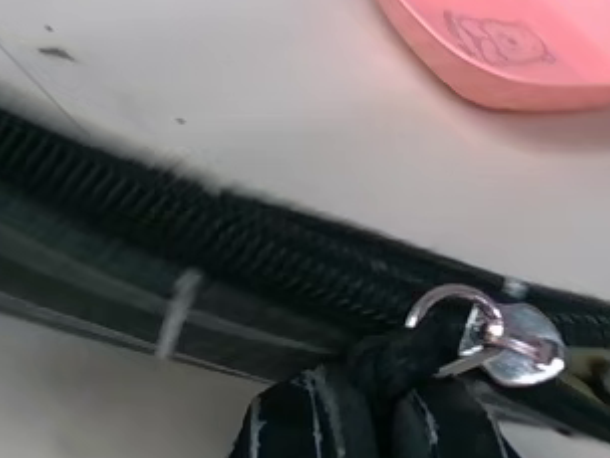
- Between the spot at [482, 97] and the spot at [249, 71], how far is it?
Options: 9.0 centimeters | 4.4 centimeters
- 9.0 centimeters
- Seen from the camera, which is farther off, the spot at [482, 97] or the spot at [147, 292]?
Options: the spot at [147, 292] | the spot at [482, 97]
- the spot at [482, 97]
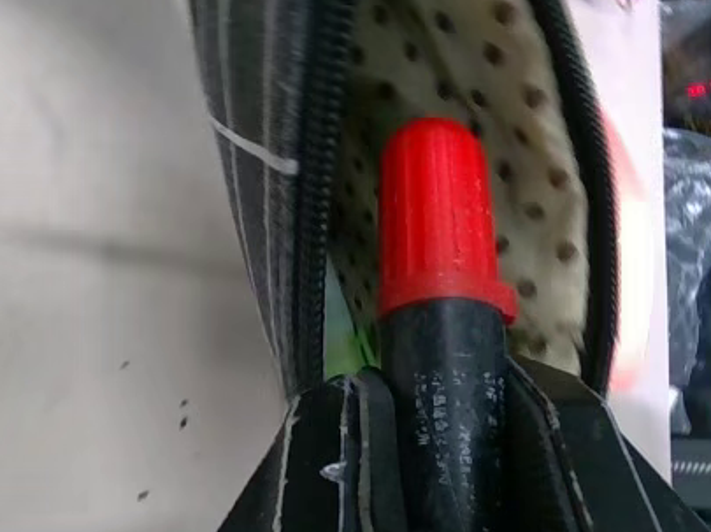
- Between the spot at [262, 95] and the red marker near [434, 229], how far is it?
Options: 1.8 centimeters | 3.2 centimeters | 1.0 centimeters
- 3.2 centimeters
